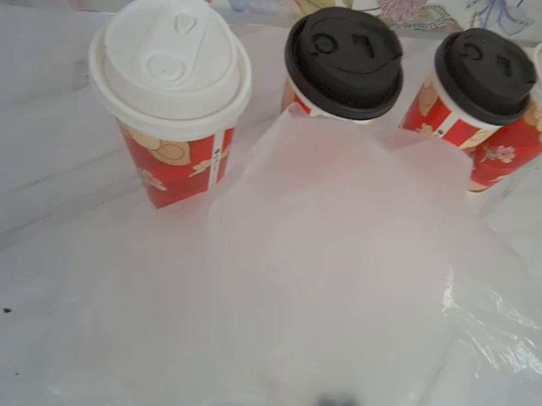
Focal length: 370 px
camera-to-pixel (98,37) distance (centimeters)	21.9
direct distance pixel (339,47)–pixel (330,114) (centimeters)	4.3
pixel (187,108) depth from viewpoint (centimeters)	21.1
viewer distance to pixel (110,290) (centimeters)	33.9
